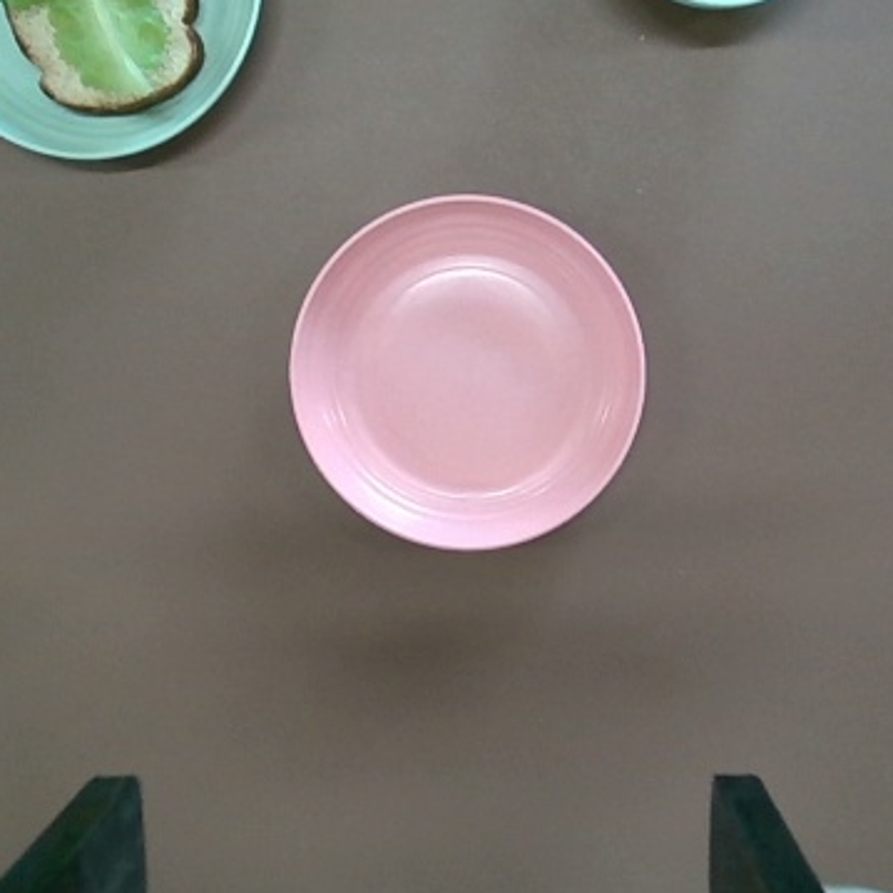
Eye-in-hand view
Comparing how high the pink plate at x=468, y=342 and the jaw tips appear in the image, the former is higher.
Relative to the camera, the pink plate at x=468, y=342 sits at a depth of 55.8 cm.
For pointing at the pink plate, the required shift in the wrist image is up.
